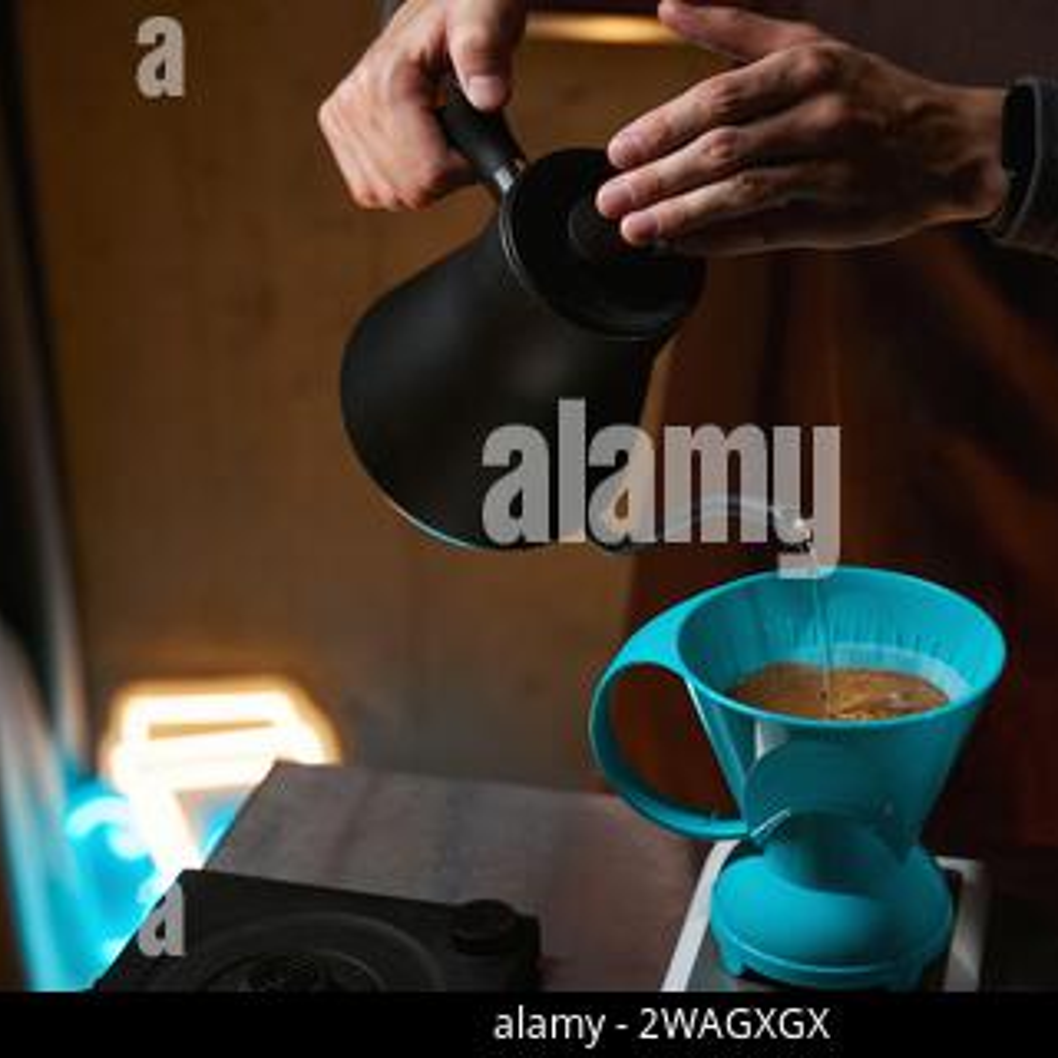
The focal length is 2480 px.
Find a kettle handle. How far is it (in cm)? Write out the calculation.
Position in the image: (481, 140)
Opposite edges: (444, 84), (514, 183)
Apparent span = sqrt((514 - 444)^2 + (183 - 84)^2) = 121 px
Physical span: about 5.0 cm
Depth = focal length * physical span / apparent span = 2480 * 5.0 / 121 = 102.5 cm
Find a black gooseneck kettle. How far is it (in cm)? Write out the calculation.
Position in the image: (507, 335)
Opposite edges: (408, 517), (606, 163)
Apparent span = sqrt((606 - 408)^2 + (517 - 163)^2) = 406 px
Physical span: about 15.6 cm
Depth = focal length * physical span / apparent span = 2480 * 15.6 / 406 = 95.3 cm
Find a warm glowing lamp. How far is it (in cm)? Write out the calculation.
Position in the image: (203, 752)
Opposite edges: (120, 791), (309, 699)
Apparent span = sqrt((309 - 120)^2 + (791 - 699)^2) = 210 px
Physical span: about 15.3 cm
Depth = focal length * physical span / apparent span = 2480 * 15.3 / 210 = 180.7 cm
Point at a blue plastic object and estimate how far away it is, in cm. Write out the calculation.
Position in the image: (818, 772)
Opposite edges: (805, 580), (834, 986)
Apparent span = sqrt((834 - 805)^2 + (986 - 580)^2) = 407 px
Physical span: about 16.4 cm
Depth = focal length * physical span / apparent span = 2480 * 16.4 / 407 = 99.9 cm
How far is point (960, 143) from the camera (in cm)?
108.2
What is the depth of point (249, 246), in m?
1.64
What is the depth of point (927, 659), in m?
1.02
